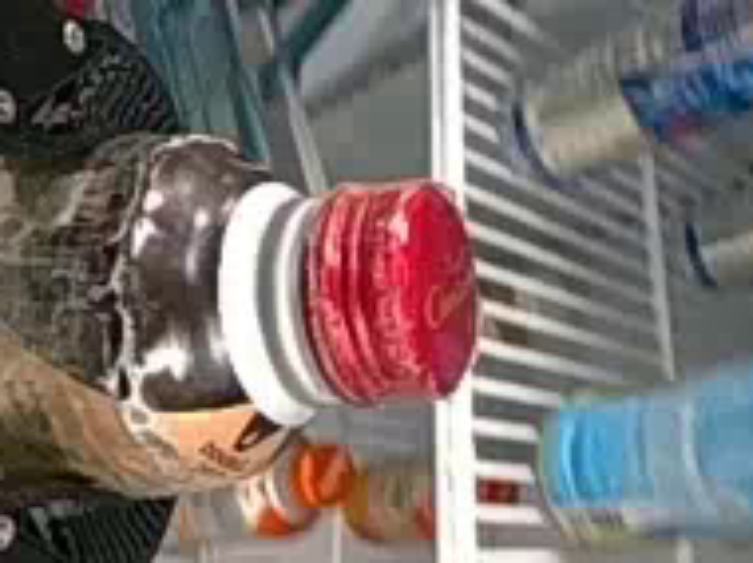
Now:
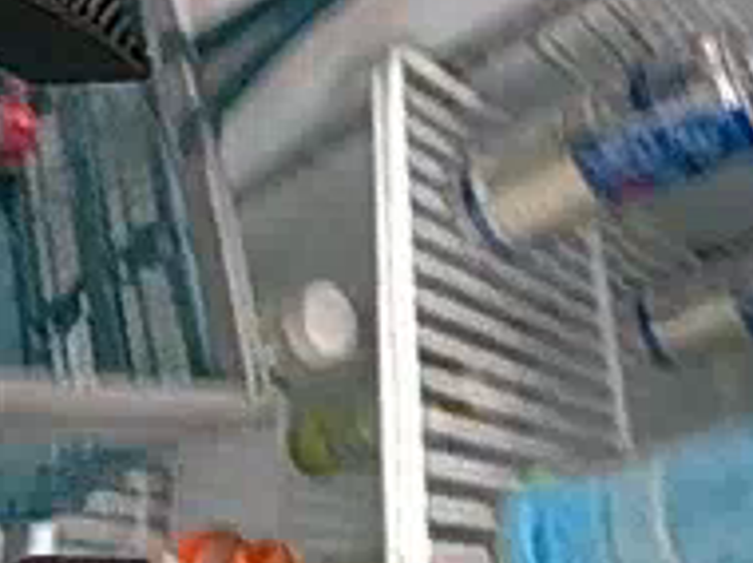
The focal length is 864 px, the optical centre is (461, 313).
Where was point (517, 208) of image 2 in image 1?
[567, 141]
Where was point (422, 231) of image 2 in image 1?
[474, 161]
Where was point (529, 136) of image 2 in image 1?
[580, 71]
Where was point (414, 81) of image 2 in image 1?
[470, 12]
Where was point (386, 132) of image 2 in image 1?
[441, 66]
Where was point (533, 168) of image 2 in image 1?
[583, 103]
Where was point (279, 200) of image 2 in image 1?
[340, 118]
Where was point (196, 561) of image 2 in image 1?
[266, 459]
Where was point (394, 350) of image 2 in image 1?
hidden
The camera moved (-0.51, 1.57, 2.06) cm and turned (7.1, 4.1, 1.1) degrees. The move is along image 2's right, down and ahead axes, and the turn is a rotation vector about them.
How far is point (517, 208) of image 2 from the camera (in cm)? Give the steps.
Same point in image 1: (567, 141)
Lens distortion: small
Without the rotation = (567, 141) rotated by (-7.1, -4.1, -1.1) degrees = (501, 250)
Disparity in y = 250 − 208 = 42 px
Pixels from centre = 250 − 313 = -63 px
Depth = (focal length × move down − pixels from centre × move ahead) / disparity = (864 × 1.57 − (-63) × 2.06) / 42 = (1356.48 − (-129.78)) / 42 = 1486.26 / 42 = 35.4 cm
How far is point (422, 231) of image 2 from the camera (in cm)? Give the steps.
Same point in image 1: (474, 161)
Lens distortion: small
Without the rotation = (474, 161) rotated by (-7.1, -4.1, -1.1) degrees = (410, 270)
Disparity in y = 270 − 231 = 39 px
Pixels from centre = 270 − 313 = -43 px
Depth = (focal length × move down − pixels from centre × move ahead) / disparity = (864 × 1.57 − (-43) × 2.06) / 39 = (1356.48 − (-88.58)) / 39 = 1445.06 / 39 = 37.1 cm
